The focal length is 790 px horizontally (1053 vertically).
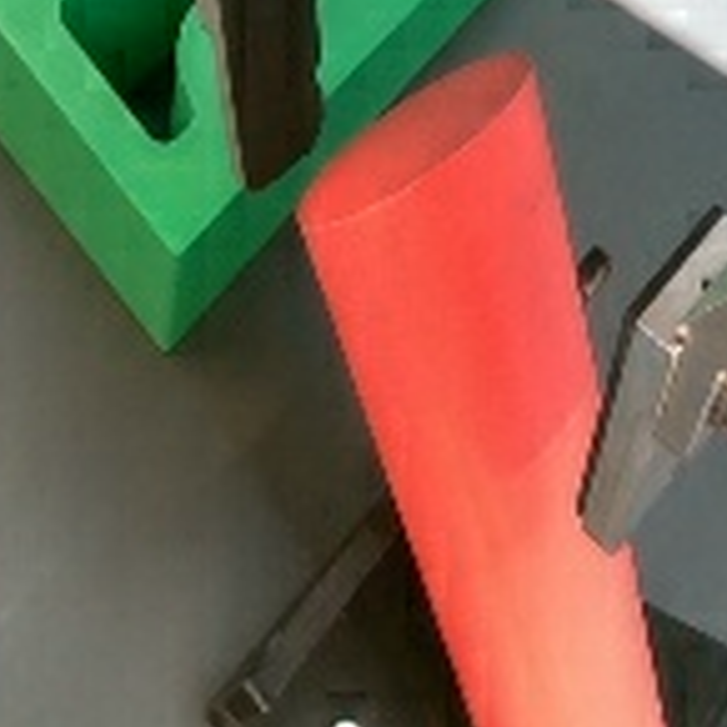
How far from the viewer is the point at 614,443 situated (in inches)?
4.71

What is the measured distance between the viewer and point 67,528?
0.21 meters

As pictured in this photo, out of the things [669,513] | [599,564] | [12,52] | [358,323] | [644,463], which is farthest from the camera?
[669,513]

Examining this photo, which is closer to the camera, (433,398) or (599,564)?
(433,398)

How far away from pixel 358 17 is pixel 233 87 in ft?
0.28

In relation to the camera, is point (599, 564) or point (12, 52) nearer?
point (599, 564)

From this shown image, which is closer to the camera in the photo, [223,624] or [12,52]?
[12,52]

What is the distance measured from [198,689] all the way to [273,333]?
0.276ft

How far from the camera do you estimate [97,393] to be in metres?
0.23

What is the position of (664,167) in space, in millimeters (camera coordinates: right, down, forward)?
(122, -59, 317)

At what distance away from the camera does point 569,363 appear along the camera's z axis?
15.7 cm

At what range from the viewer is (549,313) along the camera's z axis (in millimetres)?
150

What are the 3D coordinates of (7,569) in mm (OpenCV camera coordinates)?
(-95, 41, 208)

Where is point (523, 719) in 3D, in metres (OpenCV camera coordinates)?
(0.038, 0.063, 0.178)

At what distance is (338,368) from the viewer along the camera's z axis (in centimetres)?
25.1

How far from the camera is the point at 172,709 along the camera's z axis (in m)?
0.21

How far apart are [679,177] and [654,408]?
0.764 ft

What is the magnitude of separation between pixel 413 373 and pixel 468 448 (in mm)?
16

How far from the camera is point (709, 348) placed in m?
0.10

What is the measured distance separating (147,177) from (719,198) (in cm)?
23.6

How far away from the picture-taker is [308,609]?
165 mm

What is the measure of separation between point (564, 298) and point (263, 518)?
0.11m

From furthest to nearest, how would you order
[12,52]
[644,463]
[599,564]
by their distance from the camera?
[12,52] > [599,564] > [644,463]
